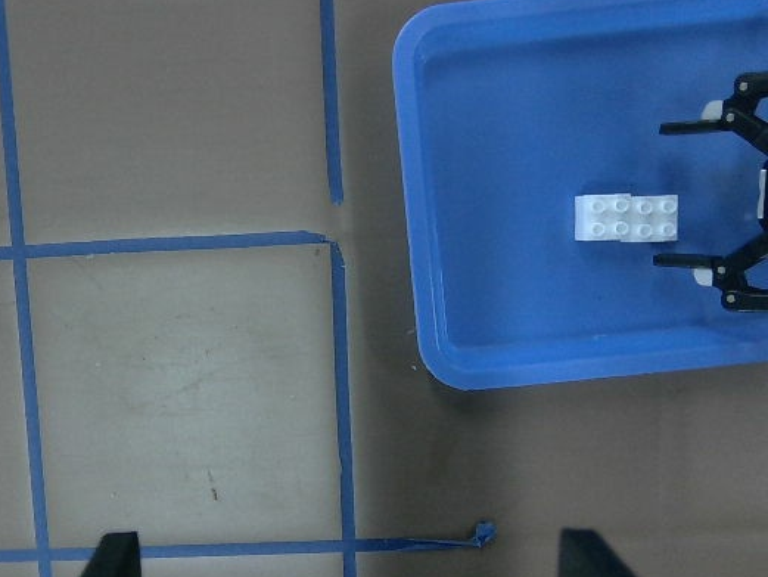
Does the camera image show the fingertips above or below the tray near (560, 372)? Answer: below
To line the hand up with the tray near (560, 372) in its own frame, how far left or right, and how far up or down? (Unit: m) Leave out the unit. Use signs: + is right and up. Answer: +0.172, -0.034
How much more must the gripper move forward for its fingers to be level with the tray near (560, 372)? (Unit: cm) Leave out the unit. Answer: 32.2
